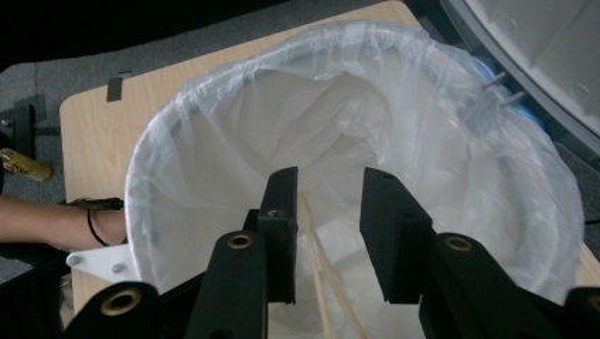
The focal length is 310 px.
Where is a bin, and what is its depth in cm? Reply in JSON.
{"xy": [361, 96], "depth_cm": 23.4}
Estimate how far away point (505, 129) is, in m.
0.16
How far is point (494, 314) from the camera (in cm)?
5.0
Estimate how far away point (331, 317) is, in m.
0.34
